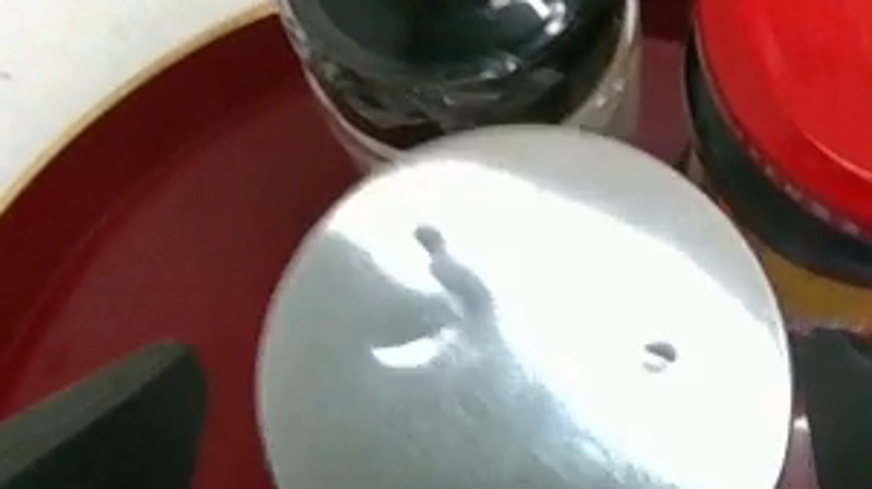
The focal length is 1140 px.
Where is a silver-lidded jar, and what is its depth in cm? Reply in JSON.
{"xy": [525, 351], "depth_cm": 12.2}
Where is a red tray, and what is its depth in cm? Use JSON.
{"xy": [44, 308], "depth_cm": 28.3}
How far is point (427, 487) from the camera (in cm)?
11.9
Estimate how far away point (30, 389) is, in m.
0.278
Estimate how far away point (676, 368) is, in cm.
12.0
